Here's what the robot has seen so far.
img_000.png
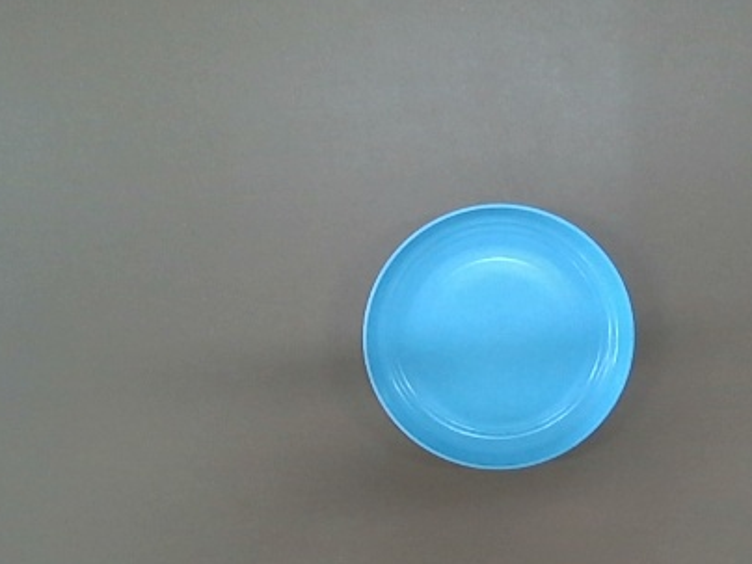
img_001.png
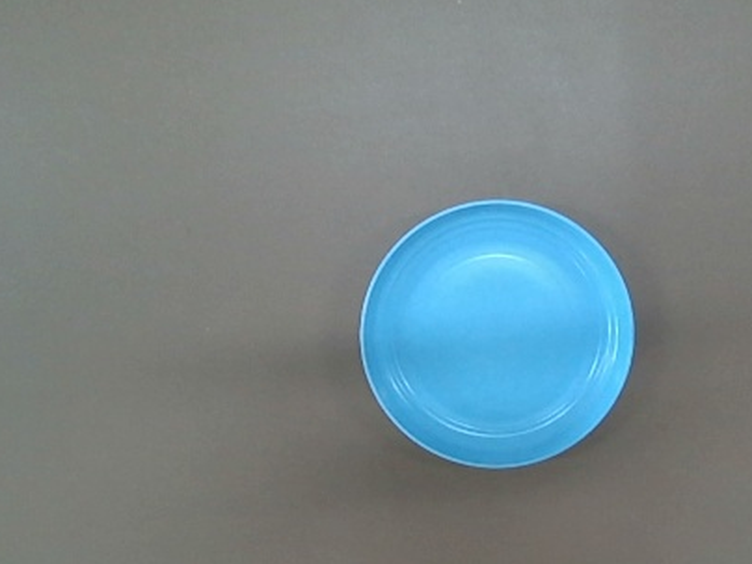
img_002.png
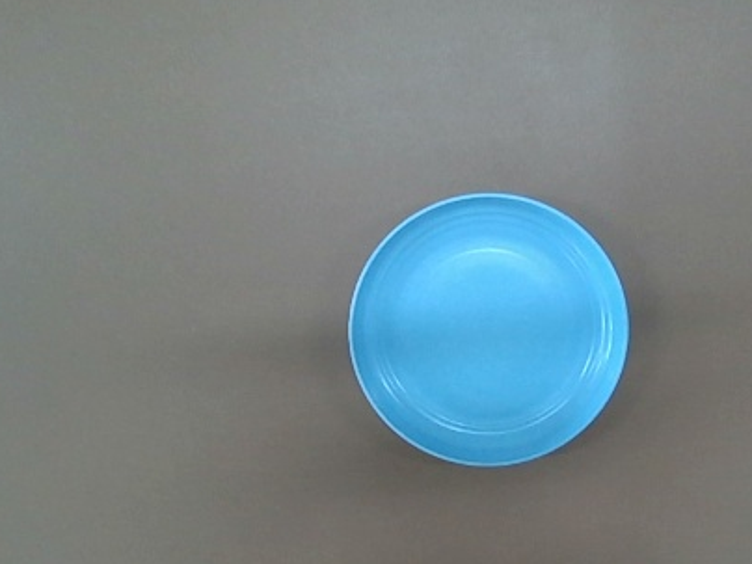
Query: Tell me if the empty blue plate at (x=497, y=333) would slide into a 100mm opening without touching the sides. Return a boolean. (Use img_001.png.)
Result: False
